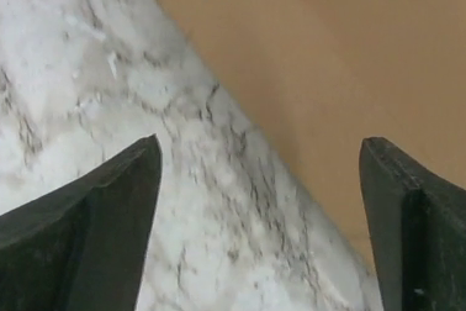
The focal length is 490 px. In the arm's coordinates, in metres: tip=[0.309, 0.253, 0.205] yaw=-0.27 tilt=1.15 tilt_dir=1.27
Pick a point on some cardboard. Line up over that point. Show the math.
Cardboard: at (416, 16)
Where the gripper would land: (252, 186)
Error right in the image ≈ 0.098 m
Error up in the image ≈ 0.096 m
Image right, in the arm's axes = (cos(yaw), sin(yaw)) = (cos(-0.27), sin(-0.27)) = (0.964, -0.267)
Image up, in the arm's axes = (-sin(yaw), cos(yaw)) = (0.267, 0.964)
Move = error right × image right + error up × image up = 0.098 × (0.964, -0.267) + 0.096 × (0.267, 0.964) = (0.120, 0.066) m
New position = tip + move = (0.309, 0.253) + (0.120, 0.066) = (0.429, 0.319) m
Length of the move = √(0.120² + 0.066²) = 0.137 m
Lined up to begin with (within 0.02 m)? 0.137 ≥ 0.02, so no
